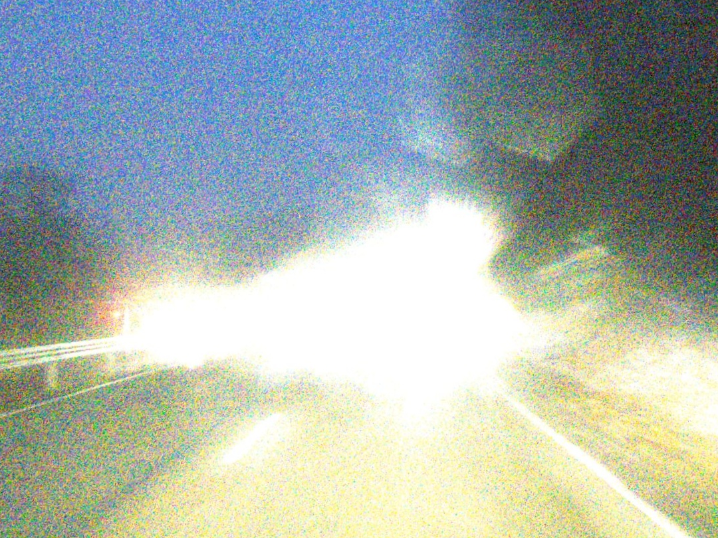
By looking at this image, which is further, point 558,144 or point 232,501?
point 558,144

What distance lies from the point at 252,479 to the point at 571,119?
24.1 metres

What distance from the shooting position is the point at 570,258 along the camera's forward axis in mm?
37099

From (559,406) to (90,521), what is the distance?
28.0 feet

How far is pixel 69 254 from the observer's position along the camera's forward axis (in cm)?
6672

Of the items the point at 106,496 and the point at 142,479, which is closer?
the point at 106,496

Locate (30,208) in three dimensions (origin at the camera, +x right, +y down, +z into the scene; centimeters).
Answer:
(-1960, -344, 6573)

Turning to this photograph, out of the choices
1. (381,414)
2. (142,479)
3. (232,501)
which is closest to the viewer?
(232,501)

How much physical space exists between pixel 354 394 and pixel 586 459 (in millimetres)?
7885

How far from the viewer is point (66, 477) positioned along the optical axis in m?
9.47

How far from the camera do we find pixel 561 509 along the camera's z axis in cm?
812

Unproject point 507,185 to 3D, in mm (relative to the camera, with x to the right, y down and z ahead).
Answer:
(7217, -3868, 51870)

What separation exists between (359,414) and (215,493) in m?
6.21

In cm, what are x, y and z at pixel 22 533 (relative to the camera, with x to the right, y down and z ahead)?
(-226, 170, 731)

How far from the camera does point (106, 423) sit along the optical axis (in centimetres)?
1356

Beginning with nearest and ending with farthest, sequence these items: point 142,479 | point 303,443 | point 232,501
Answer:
point 232,501, point 142,479, point 303,443

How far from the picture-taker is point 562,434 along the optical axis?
41.0 ft

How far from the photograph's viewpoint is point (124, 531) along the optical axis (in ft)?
23.6

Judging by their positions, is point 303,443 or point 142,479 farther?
point 303,443

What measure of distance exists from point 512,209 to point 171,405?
123 feet

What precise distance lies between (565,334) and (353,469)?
25.3 meters

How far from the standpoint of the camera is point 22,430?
1302cm

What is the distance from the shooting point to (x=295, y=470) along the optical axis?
963 cm
